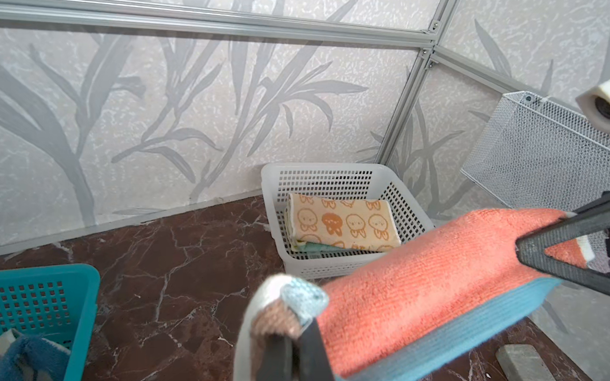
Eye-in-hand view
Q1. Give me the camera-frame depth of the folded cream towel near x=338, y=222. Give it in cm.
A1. Close to 69.9 centimeters.

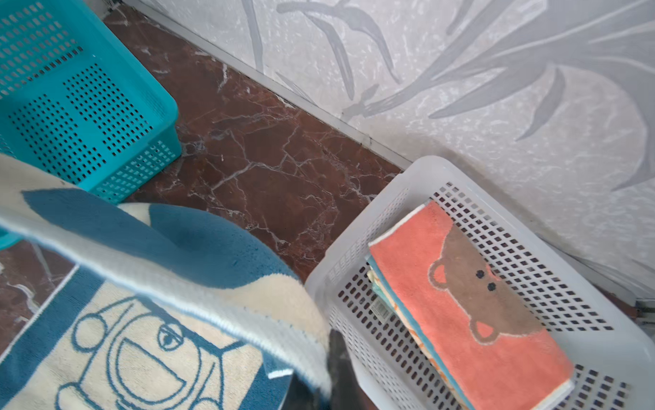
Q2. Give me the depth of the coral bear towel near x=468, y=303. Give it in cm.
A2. Close to 33.2 centimeters.

